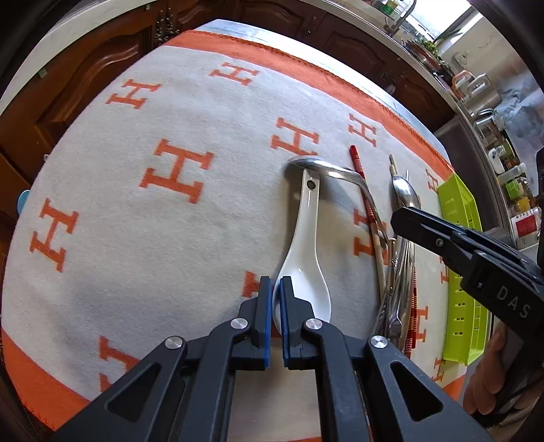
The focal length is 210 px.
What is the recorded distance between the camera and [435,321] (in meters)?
0.184

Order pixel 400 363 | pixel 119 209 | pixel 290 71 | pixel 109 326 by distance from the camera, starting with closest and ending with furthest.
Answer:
pixel 400 363 < pixel 109 326 < pixel 119 209 < pixel 290 71

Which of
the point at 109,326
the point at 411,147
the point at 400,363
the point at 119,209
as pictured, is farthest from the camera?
the point at 411,147

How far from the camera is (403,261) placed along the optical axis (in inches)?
6.82

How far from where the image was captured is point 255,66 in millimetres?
204

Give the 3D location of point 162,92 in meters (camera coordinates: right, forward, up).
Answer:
(-0.105, 0.150, 0.134)

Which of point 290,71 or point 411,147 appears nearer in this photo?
point 290,71

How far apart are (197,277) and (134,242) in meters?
0.047

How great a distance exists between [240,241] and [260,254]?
16 millimetres

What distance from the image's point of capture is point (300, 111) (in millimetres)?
198

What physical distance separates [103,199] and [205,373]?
0.427ft

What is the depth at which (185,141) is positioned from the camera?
143mm

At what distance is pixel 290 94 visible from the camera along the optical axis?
0.666 ft

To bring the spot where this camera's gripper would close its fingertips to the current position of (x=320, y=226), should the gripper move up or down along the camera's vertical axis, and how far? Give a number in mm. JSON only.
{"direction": "up", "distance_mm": 38}

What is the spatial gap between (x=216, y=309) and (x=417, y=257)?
0.218 meters

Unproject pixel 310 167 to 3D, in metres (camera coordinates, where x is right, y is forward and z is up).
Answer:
(0.033, 0.165, 0.052)

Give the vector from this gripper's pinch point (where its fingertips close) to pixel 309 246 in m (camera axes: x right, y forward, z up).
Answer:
(0.028, 0.018, 0.024)

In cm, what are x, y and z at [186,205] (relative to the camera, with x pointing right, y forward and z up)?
(-5.6, 13.0, 1.7)

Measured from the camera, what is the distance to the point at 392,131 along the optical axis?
266 millimetres

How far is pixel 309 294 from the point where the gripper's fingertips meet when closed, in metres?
0.029

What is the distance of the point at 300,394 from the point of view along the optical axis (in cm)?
11.5

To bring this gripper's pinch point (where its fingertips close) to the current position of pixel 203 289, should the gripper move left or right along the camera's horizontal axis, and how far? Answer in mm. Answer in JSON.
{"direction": "left", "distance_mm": 41}

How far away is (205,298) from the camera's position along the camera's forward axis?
0.387 feet

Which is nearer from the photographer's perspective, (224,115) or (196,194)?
(196,194)

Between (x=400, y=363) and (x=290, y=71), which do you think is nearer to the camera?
(x=400, y=363)

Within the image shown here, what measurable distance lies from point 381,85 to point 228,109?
2.805 ft

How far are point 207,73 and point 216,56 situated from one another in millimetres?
50
